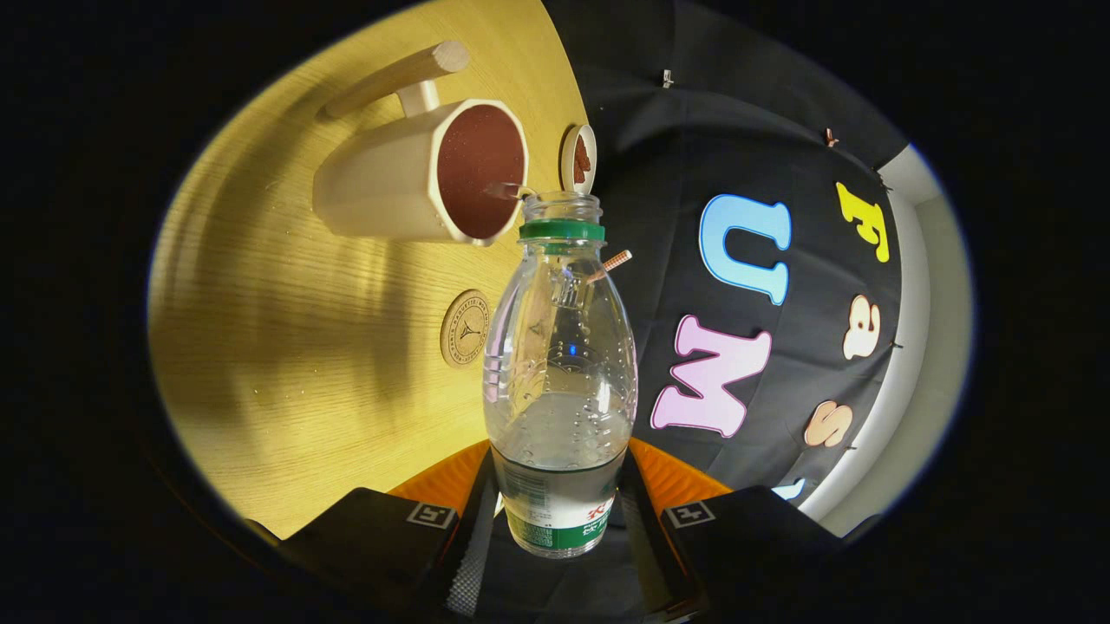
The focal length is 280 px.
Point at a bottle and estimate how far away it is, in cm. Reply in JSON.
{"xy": [559, 373], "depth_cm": 9.0}
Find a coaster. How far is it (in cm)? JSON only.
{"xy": [465, 328], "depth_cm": 29.8}
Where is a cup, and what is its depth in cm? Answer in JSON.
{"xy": [424, 173], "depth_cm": 6.8}
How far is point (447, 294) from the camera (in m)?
0.258
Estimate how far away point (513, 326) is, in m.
0.093
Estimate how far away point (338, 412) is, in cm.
14.0
